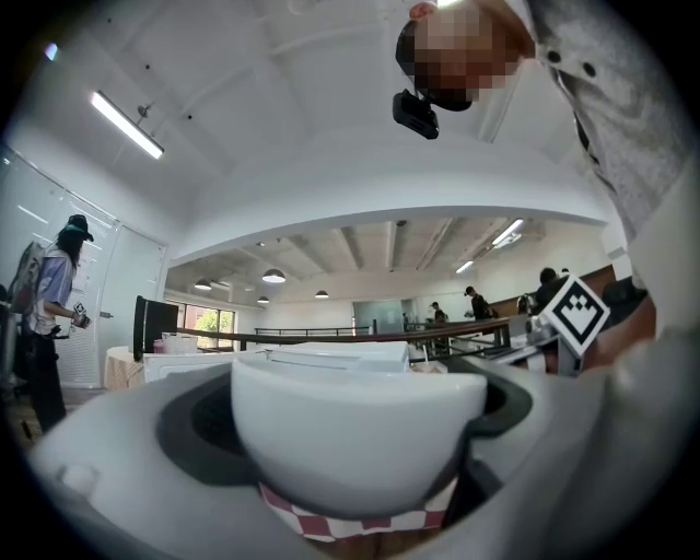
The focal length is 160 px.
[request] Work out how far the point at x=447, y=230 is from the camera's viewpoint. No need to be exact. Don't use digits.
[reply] three hundred eighty-six centimetres
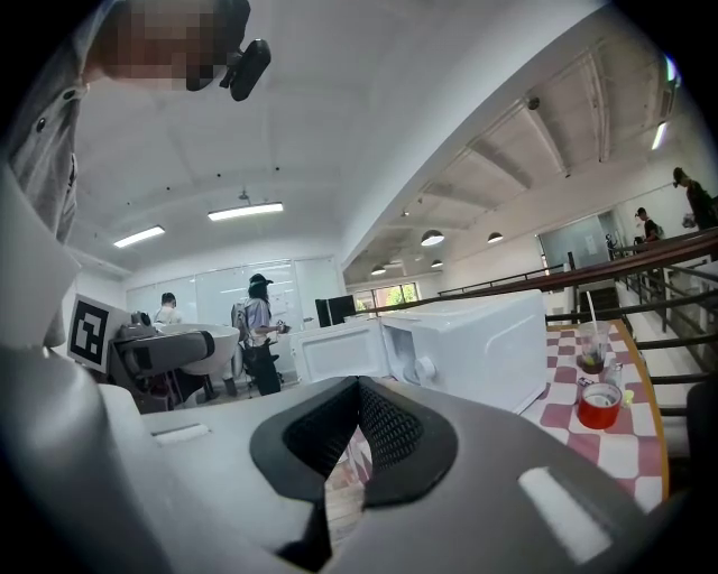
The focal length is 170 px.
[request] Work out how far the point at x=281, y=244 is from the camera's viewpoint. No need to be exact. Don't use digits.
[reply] three hundred fifty-one centimetres
